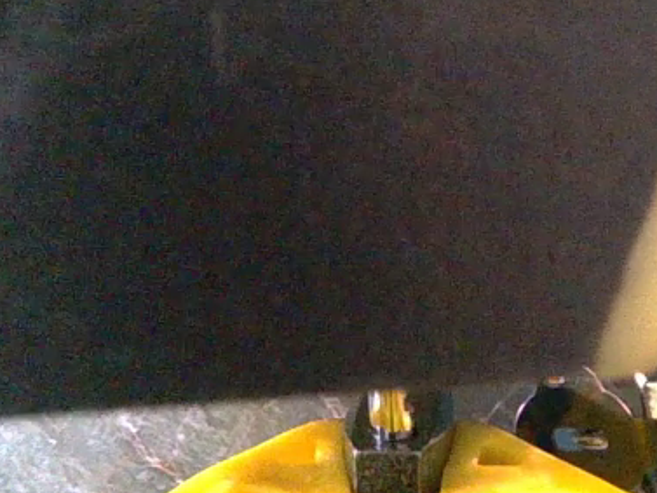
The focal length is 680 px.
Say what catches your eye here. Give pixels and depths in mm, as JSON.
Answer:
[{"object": "key", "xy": [631, 429], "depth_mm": 112}, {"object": "padlock", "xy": [401, 488], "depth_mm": 72}]

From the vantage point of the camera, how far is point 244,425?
0.130 meters

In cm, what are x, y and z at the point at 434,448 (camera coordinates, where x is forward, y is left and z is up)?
(7.7, -1.2, -2.2)

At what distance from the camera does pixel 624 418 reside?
113 millimetres

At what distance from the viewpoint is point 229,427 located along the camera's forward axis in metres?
0.130

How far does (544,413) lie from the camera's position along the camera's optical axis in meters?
0.118

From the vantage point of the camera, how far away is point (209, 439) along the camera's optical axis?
0.130 meters

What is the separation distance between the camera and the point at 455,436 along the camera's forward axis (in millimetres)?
86

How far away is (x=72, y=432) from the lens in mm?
128

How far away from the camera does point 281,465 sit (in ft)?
0.264
